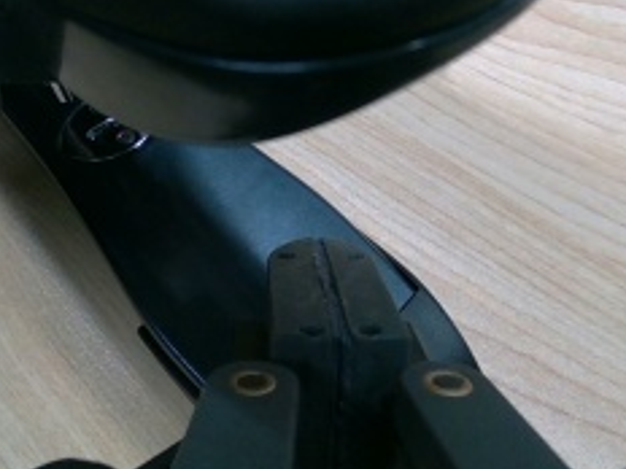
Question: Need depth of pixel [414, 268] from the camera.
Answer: 0.138 metres

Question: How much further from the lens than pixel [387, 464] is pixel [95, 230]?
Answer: 0.072 metres

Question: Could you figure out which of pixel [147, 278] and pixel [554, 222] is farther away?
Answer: Pixel [554, 222]

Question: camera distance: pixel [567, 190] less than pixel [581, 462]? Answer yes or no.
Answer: No

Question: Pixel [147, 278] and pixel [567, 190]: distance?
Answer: 0.102 metres

